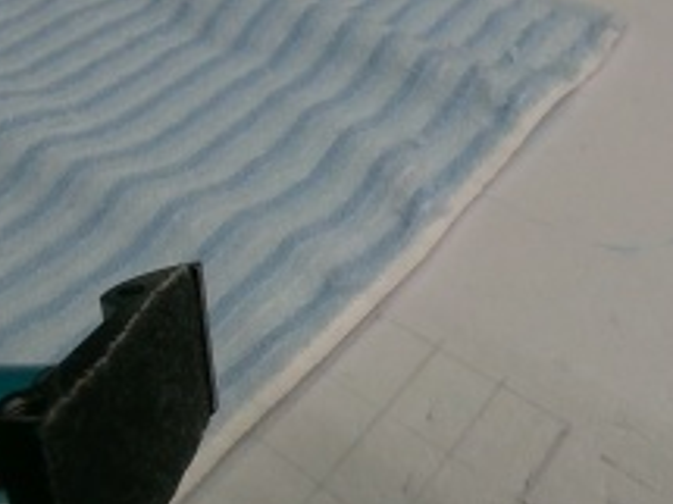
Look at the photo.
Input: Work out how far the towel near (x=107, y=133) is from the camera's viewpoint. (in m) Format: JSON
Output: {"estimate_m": 0.249}
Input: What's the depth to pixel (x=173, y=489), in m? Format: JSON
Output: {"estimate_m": 0.090}
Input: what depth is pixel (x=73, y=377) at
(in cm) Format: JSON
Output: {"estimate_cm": 7.2}
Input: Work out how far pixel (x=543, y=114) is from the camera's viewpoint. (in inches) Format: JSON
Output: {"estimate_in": 9.7}
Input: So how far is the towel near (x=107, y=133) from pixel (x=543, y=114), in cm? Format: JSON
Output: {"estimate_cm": 15.6}
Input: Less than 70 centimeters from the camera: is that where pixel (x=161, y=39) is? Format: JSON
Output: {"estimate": true}
